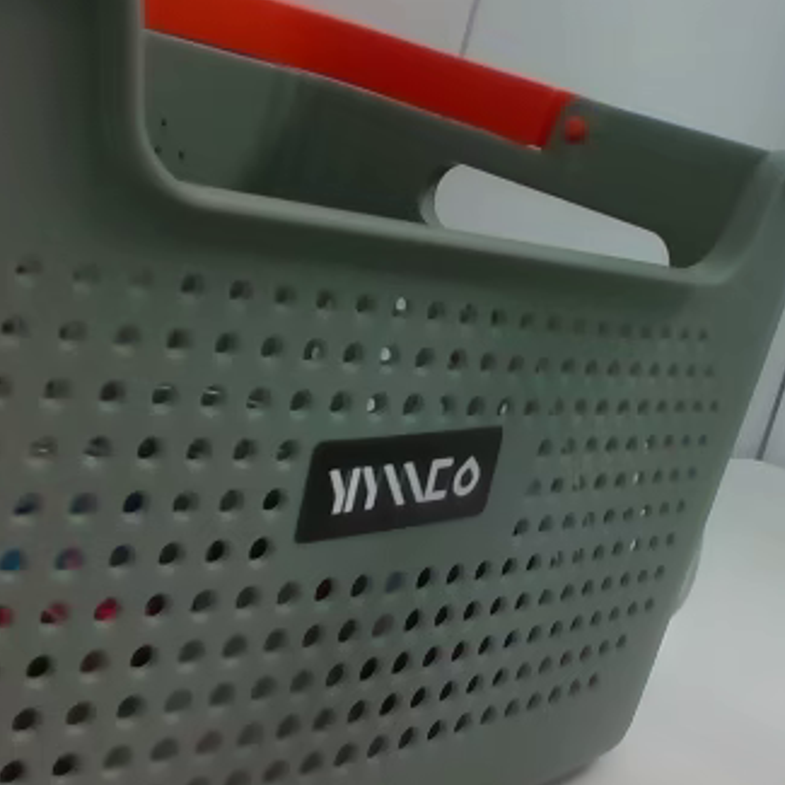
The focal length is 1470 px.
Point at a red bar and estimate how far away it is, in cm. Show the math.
Location: (356, 59)
Opposite edges: (338, 80), (355, 25)
Span in pixels = √((355 - 338)² + (80 - 25)²) = 58 px
True span ≈ 2.2 cm
Distance = focal length × true span / span in pixels = 1470 × 2.2 / 58 = 55.8 cm
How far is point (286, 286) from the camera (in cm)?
26.9
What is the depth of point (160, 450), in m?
0.262
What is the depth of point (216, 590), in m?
0.282
